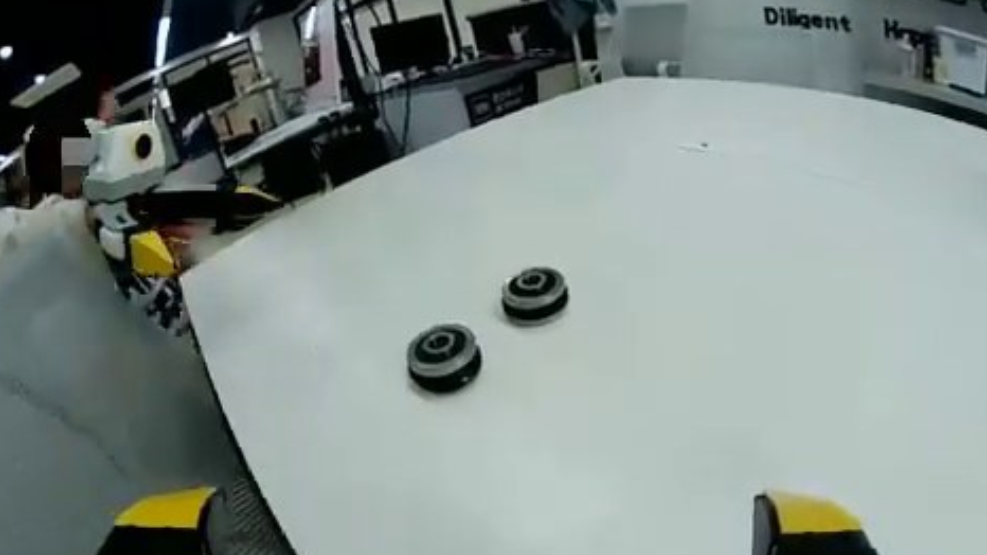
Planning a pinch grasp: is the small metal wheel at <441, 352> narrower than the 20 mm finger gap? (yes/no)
No
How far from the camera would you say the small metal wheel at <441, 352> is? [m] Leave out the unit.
0.246
